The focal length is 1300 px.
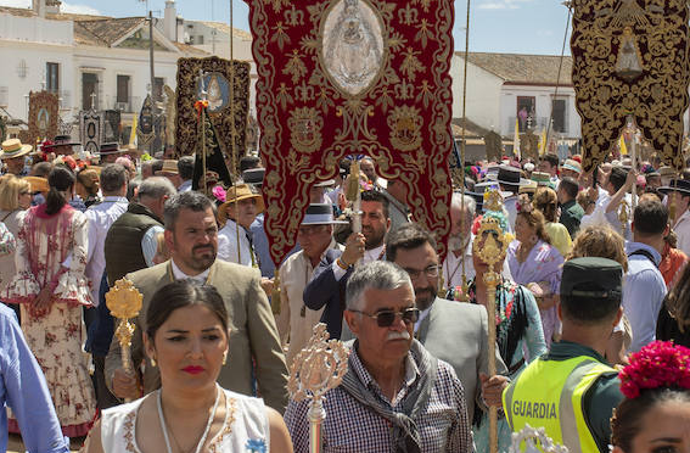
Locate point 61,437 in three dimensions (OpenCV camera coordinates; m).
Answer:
(-1.05, 0.78, 4.86)

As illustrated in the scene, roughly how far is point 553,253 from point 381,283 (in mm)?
4542

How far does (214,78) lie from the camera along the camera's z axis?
21486mm

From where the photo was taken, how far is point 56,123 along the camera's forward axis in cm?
3087

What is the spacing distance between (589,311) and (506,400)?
0.43m

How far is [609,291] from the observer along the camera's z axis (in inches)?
174

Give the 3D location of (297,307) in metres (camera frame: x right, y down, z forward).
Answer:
(-0.28, 0.49, 7.79)

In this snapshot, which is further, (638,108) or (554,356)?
(638,108)

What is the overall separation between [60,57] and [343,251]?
2007 inches

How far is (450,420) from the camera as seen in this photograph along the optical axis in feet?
15.0

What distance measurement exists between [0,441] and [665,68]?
9601 millimetres

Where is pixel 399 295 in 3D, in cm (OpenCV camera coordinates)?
(19, 23, 441)

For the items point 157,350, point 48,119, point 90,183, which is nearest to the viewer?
point 157,350

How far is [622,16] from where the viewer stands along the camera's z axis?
1309 cm

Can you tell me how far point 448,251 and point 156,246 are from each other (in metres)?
2.17

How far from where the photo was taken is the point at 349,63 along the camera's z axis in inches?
365

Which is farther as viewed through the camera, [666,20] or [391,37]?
[666,20]

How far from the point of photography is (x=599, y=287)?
4420 millimetres

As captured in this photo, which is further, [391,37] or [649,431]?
[391,37]

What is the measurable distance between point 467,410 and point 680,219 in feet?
22.4

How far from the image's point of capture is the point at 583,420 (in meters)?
4.25

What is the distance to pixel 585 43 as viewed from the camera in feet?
43.3

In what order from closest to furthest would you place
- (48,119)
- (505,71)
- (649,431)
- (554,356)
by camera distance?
(649,431) → (554,356) → (48,119) → (505,71)
